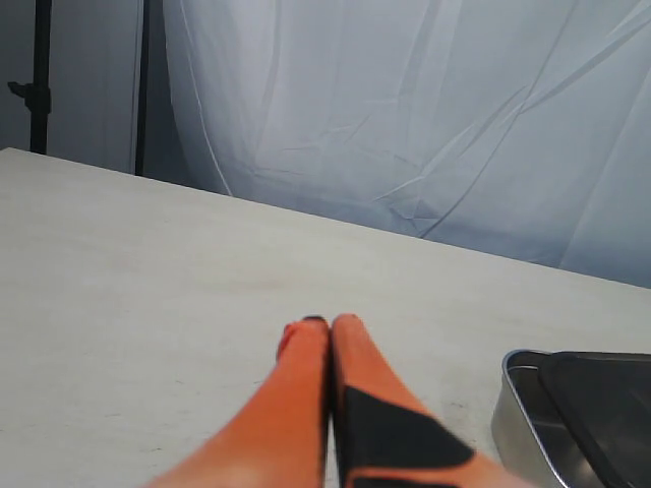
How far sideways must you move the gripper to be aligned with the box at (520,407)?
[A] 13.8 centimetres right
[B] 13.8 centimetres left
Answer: A
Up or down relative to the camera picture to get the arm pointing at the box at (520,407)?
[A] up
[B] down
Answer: B
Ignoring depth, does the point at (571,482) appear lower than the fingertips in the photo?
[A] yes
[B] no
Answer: A
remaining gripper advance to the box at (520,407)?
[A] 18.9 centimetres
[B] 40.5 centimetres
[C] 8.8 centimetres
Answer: A
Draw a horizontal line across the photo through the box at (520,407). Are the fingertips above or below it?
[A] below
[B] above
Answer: B
